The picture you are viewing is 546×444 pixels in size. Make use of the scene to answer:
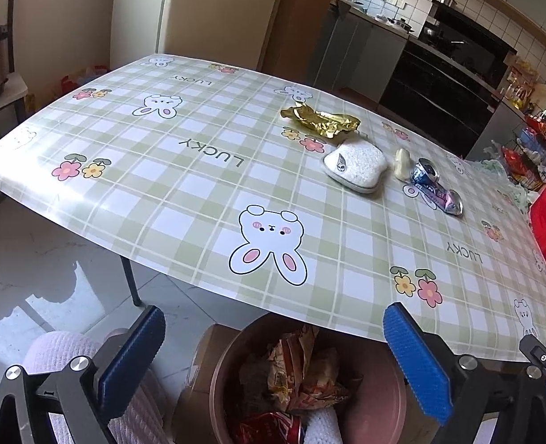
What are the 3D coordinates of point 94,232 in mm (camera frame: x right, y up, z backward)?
(-181, -10, -236)

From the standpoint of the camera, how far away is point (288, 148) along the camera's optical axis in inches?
16.14

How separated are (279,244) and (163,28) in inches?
29.93

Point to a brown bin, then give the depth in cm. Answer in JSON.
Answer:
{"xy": [381, 413], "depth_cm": 30.6}

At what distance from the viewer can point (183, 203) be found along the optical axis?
0.285m

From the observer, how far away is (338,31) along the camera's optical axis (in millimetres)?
1429

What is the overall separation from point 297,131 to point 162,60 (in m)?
0.456

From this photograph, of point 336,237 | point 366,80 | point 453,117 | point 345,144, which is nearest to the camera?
point 336,237

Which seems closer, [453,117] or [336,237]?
[336,237]

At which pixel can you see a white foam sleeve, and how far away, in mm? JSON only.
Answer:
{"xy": [323, 439], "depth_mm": 272}

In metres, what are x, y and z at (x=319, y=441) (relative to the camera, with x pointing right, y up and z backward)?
(0.062, -0.286, -0.270)

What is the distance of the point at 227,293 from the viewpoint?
0.771 ft

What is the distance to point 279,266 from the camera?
0.261 m

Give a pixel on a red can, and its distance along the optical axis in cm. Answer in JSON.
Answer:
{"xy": [270, 435], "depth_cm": 31.5}

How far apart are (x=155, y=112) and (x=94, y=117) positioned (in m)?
0.108

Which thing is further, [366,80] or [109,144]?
[366,80]

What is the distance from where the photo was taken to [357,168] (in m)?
0.383

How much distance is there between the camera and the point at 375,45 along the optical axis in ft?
6.078

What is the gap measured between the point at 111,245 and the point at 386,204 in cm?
36.2

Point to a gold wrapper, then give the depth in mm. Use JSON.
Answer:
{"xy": [321, 121], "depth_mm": 486}

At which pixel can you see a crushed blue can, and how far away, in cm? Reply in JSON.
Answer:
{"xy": [434, 190], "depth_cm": 44.3}

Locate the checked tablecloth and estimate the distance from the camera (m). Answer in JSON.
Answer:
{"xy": [185, 181], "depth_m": 0.308}

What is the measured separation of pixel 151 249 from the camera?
24.0 cm
